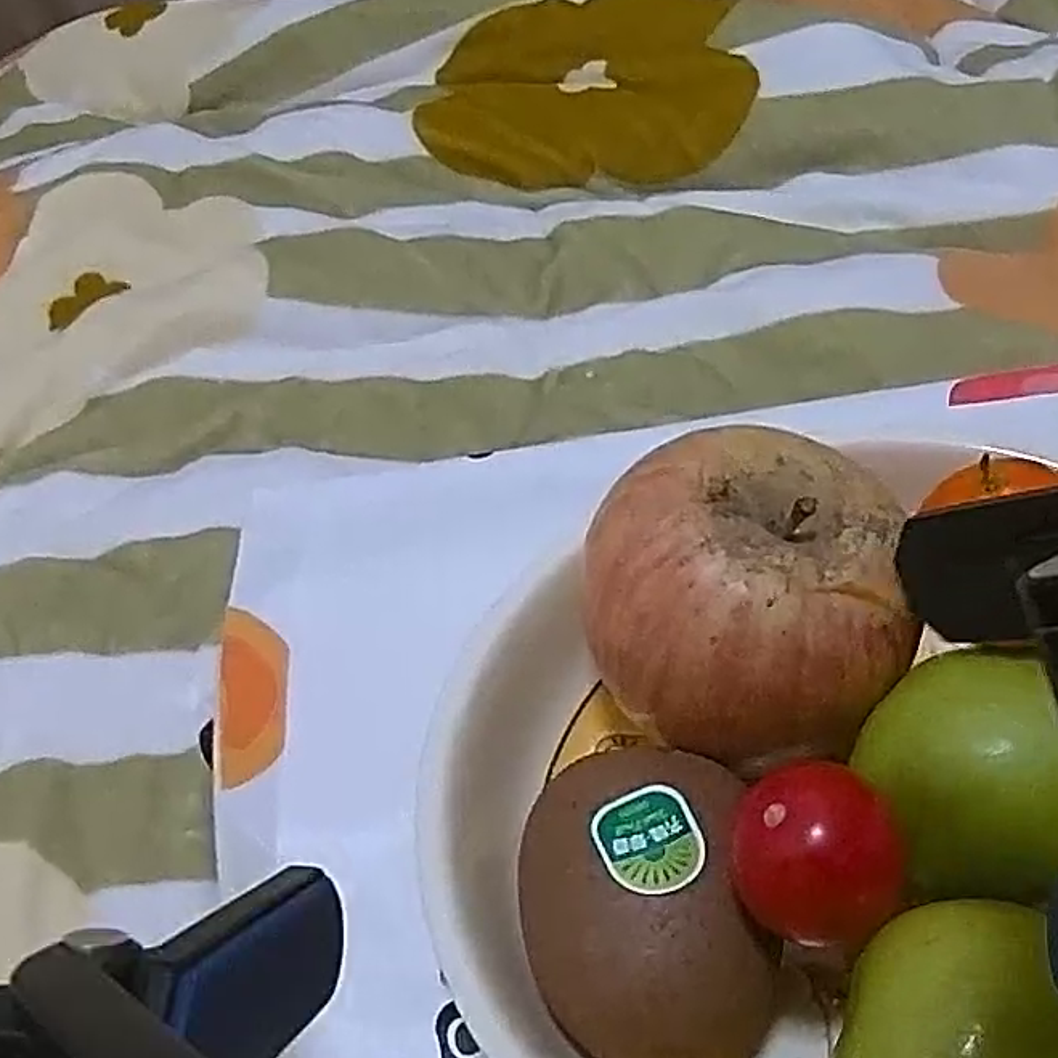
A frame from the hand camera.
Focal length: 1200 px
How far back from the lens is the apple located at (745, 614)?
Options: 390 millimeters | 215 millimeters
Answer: 215 millimeters
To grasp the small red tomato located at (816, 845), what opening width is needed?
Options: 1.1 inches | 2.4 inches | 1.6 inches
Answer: 1.1 inches
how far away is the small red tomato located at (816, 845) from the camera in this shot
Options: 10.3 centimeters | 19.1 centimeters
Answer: 19.1 centimeters
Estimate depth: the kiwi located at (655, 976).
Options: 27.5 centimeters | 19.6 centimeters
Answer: 19.6 centimeters
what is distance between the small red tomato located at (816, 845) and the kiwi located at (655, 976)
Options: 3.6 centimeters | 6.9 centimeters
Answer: 3.6 centimeters
